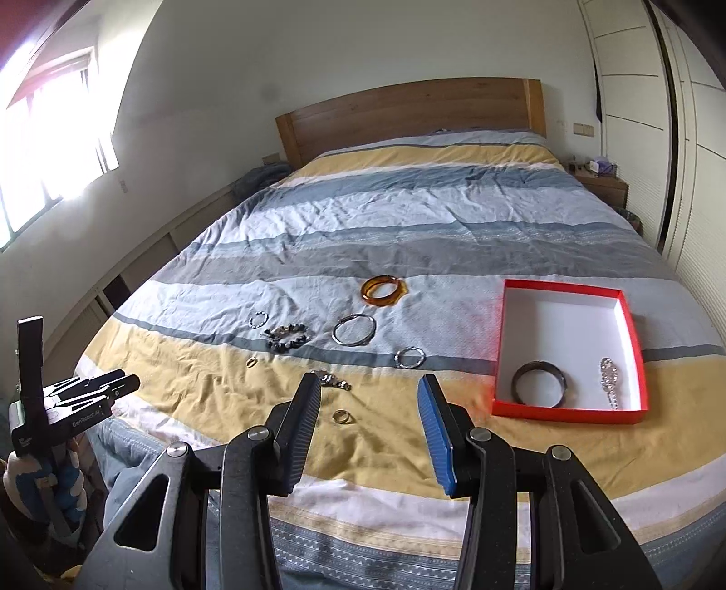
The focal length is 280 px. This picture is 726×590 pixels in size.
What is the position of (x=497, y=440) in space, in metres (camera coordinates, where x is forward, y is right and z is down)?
(0.071, 0.038, 0.039)

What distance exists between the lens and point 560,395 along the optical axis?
0.884 feet

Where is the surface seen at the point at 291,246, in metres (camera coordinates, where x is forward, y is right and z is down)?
(0.757, -0.219, -0.178)

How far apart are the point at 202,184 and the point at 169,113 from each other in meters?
0.625

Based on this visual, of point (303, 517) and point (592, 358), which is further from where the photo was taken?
point (592, 358)

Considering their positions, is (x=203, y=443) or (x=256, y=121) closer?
(x=203, y=443)

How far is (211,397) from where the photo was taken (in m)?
0.379

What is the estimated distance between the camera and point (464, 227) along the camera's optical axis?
630mm

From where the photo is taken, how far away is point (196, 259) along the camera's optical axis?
2.896 ft

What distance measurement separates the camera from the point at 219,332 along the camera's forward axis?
0.506 metres

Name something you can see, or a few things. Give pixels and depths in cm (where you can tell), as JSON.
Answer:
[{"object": "bright window", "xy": [50, 136]}, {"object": "thin silver bangle", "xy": [354, 329]}, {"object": "amber bangle", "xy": [382, 290]}, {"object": "wooden headboard", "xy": [409, 113], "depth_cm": 146.3}, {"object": "dark beaded bracelet", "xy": [288, 339]}, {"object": "red box", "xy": [503, 363], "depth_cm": 32.8}]

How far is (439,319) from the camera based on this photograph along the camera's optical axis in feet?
1.354

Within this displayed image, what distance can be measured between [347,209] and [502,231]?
0.524 m

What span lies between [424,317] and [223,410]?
33.7cm

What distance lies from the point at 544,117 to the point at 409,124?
906 millimetres

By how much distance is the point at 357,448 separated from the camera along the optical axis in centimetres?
28.9

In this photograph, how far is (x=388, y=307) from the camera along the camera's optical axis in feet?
1.532

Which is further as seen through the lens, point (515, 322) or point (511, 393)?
point (515, 322)
